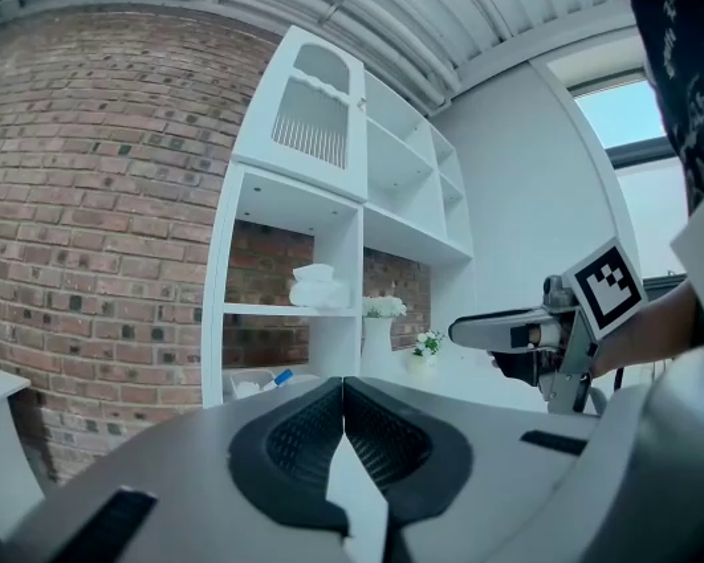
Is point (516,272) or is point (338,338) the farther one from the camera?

point (516,272)

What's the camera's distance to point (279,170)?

33.1 cm

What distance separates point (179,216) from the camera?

44.8 cm

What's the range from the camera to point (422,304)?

113.6 cm

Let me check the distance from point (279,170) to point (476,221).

120.5 cm

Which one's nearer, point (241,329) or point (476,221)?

point (241,329)

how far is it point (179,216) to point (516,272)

146.7 cm

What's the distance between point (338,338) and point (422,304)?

80.7 cm

